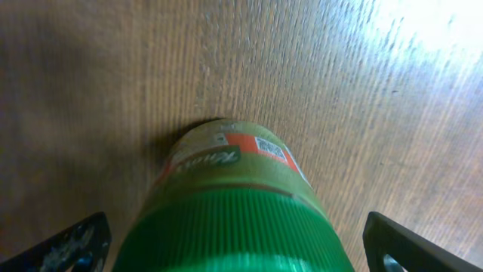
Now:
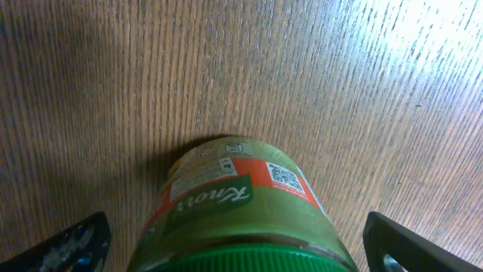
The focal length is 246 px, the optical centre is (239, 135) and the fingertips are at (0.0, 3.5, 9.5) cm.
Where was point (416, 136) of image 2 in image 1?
[394, 119]
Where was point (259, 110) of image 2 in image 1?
[250, 96]
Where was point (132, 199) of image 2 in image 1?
[137, 178]
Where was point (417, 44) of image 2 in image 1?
[390, 35]
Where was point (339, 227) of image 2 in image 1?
[327, 206]
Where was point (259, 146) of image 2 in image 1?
[249, 125]
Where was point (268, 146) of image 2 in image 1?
[258, 126]
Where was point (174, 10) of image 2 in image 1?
[175, 7]
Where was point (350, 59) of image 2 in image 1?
[331, 49]
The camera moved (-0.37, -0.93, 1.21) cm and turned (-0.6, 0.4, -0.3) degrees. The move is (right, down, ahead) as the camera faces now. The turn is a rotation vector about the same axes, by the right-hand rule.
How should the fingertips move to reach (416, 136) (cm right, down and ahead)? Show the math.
Match in image 1: (394, 119)
Lens distortion: small
With the camera's turn undone = (394, 119) rotated by (0.6, -0.4, 0.3) degrees = (392, 117)
Parallax in x = 392 − 416 = -24 px
Pixels from centre = 392 − 239 = 153 px
Depth = (focal length × move right − pixels from centre × move ahead) ÷ parallax = (246 × (-0.37) − 153 × 1.21) ÷ (-24) = (-91.02 − 185.13) ÷ (-24) = -276.15 ÷ (-24) = 11.5 cm
Right of the camera = (x − centre x) × depth ÷ focal length = (416 − 239) × 11.5 ÷ 246 = 8.3 cm
Down from the camera = (y − centre y) × depth ÷ focal length = (136 − 135) × 11.5 ÷ 246 = 0.0 cm
Offset = (right, down, depth) − fingertips = (8.3, 0.0, 11.5) − (0.0, 3.5, 9.5) = (8.3, -3.5, 2.0) cm
Would the fingertips close on that exact spot? no
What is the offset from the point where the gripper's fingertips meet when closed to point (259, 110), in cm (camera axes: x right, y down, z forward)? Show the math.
Match in image 1: (250, 96)
Lens distortion: small
With the camera's turn undone = (250, 96) rotated by (0.6, -0.4, 0.3) degrees = (249, 93)
Parallax in y = 93 − 110 = -17 px
Pixels from centre = 93 − 135 = -42 px
Depth = (focal length × move down − pixels from centre × move ahead) ÷ parallax = (246 × (-0.93) − (-42) × 1.21) ÷ (-17) = (-228.78 − (-50.82)) ÷ (-17) = -177.96 ÷ (-17) = 10.5 cm
Right of the camera = (x − centre x) × depth ÷ focal length = (259 − 239) × 10.5 ÷ 246 = 0.9 cm
Down from the camera = (y − centre y) × depth ÷ focal length = (110 − 135) × 10.5 ÷ 246 = -1.1 cm
Offset = (right, down, depth) − fingertips = (0.9, -1.1, 10.5) − (0.0, 3.5, 9.5) = (0.9, -4.6, 1.0) cm
Would the fingertips close on that exact spot? no
